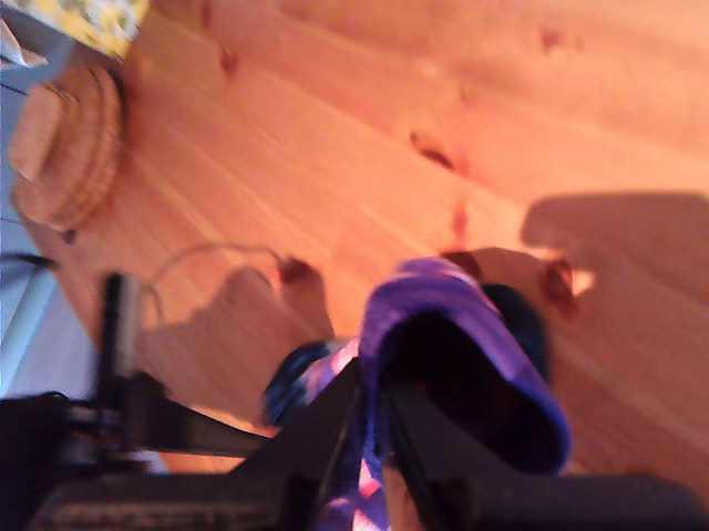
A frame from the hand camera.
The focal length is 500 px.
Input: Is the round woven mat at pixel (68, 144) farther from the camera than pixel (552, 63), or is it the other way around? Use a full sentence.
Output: Of the round woven mat at pixel (68, 144) and pixel (552, 63), the more distant from the viewpoint is the round woven mat at pixel (68, 144).
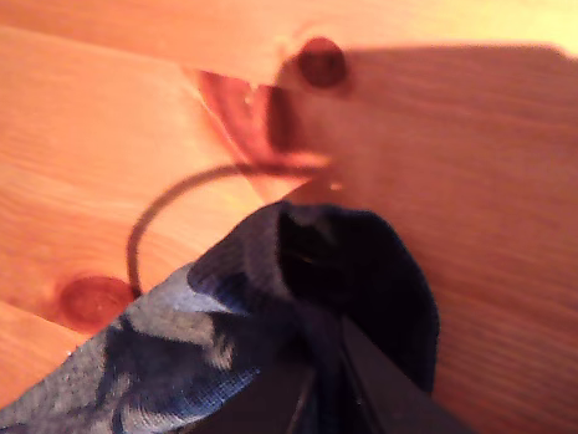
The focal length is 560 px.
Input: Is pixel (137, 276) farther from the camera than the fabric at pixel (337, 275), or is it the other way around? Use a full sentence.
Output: Of pixel (137, 276) and the fabric at pixel (337, 275), the more distant from the viewpoint is pixel (137, 276).
